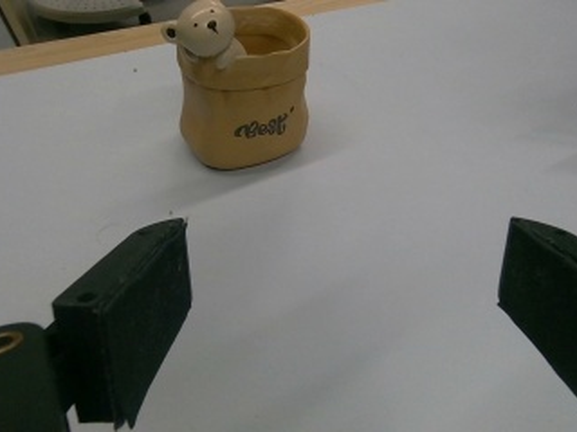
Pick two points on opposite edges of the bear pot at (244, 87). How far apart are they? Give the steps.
Real size: about 7.2 cm
Edge pixels: (183, 85), (305, 85)
Size in pixels = 305 - 183 = 122 px
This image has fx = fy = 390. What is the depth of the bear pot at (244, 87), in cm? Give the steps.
Distance = focal length * real size / size in pixels = 390 * 7.2 / 122 = 23.0 cm
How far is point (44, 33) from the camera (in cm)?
158.1
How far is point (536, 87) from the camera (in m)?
0.355
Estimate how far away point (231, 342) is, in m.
0.183
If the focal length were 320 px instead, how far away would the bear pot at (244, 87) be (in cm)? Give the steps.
Distance = focal length * real size / size in pixels = 320 * 7.2 / 122 = 18.9 cm
